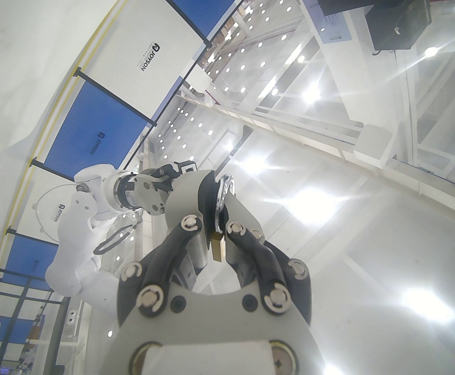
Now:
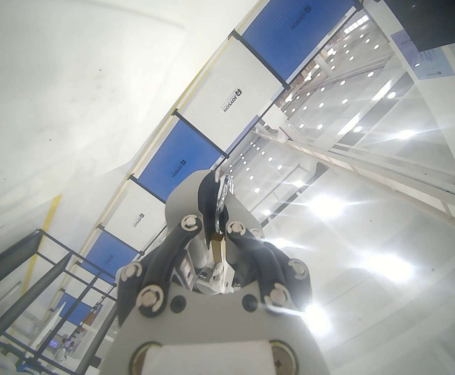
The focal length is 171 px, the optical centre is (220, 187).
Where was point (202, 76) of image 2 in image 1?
[108, 26]
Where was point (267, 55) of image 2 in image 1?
[184, 6]
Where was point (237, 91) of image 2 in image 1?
[154, 45]
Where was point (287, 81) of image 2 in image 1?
[208, 38]
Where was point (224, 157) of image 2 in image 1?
[151, 125]
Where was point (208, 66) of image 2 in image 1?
[114, 13]
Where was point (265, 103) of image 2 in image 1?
[187, 62]
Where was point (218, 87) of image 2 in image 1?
[131, 40]
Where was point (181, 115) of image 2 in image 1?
[86, 76]
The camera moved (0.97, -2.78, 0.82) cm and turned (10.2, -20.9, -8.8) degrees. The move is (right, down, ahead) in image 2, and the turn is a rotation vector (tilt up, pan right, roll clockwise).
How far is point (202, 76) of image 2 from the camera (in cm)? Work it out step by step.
In image 1: (108, 26)
Lens distortion: too large to triangulate
Depth by eye ≈ 263.4 cm
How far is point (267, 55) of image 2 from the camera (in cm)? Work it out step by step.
In image 1: (184, 6)
Lens distortion: too large to triangulate
Depth by eye ≈ 243.1 cm
